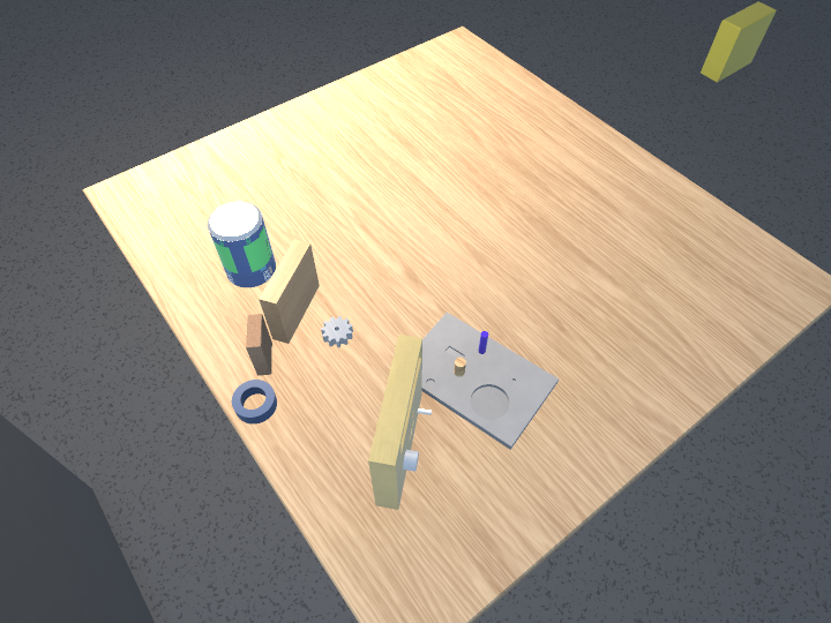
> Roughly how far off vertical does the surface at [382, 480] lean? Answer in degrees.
0
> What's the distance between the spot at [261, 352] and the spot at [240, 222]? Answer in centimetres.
19
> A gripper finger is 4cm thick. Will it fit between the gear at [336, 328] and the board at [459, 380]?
Yes
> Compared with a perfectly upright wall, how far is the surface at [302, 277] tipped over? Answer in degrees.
0
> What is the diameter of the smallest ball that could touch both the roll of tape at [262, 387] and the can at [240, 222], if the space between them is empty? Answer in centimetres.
16
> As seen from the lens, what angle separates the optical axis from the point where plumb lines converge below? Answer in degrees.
35
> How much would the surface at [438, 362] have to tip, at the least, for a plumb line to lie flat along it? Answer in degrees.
90
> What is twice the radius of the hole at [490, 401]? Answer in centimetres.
5
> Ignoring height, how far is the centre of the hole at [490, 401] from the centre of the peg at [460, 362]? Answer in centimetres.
6
